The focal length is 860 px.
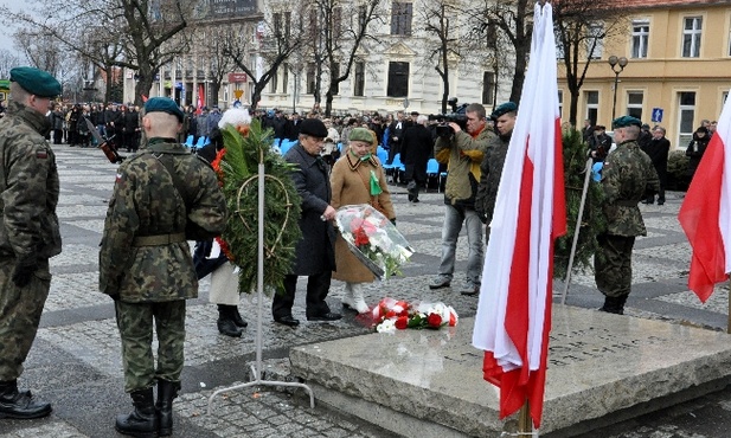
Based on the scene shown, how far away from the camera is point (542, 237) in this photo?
4070 millimetres

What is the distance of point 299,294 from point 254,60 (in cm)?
6138

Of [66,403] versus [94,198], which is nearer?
[66,403]

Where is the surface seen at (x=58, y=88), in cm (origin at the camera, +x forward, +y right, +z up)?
(551, -196, 84)

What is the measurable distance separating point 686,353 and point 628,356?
0.48 meters

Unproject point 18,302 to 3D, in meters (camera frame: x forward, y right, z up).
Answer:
(5.32, -2.14, -0.52)

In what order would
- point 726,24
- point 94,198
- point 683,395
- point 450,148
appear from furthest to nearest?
point 726,24
point 94,198
point 450,148
point 683,395

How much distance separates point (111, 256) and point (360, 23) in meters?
45.3

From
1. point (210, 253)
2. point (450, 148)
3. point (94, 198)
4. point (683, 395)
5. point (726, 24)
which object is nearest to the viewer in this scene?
point (683, 395)

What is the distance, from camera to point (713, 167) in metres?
7.39

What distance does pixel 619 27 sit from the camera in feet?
142

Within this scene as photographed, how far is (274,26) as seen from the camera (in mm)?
49281

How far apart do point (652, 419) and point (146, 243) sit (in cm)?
357

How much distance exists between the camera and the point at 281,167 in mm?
6684

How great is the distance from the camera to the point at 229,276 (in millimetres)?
7551

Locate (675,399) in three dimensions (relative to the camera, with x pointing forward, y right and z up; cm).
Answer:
(622, 224, -130)

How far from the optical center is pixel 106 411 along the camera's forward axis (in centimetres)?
555

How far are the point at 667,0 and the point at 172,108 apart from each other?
45.3m

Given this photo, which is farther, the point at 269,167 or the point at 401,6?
the point at 401,6

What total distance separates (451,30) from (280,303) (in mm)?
44331

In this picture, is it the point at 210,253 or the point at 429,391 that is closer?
the point at 429,391

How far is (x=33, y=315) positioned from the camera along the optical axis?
5.38 m

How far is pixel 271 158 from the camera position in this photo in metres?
6.56
